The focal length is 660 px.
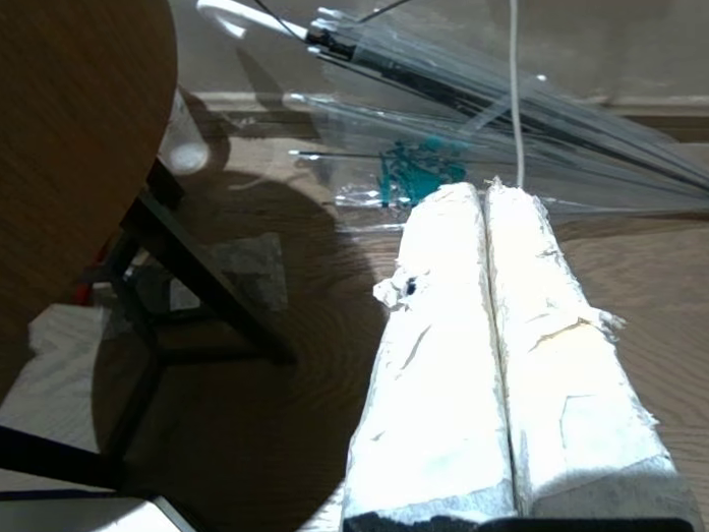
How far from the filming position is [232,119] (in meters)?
0.881

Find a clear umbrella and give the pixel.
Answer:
(501, 119)

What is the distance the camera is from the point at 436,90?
2.265ft

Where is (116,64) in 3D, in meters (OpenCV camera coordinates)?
(-0.116, -0.099, 0.332)

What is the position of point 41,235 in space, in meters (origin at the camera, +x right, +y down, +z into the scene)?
(-0.144, -0.014, 0.318)

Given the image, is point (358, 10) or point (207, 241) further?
point (207, 241)

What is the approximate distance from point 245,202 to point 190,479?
336 mm

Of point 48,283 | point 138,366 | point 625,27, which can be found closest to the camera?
point 48,283

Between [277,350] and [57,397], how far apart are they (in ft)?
0.927

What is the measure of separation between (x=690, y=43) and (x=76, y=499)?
0.703 meters

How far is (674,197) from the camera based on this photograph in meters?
0.727

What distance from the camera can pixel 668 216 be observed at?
75.7 centimetres

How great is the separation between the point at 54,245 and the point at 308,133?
57.6 centimetres

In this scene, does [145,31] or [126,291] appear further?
[126,291]

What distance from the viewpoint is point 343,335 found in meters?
0.772

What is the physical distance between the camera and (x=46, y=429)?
30.97 inches

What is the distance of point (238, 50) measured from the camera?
2.521ft

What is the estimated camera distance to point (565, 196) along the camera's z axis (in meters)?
0.744
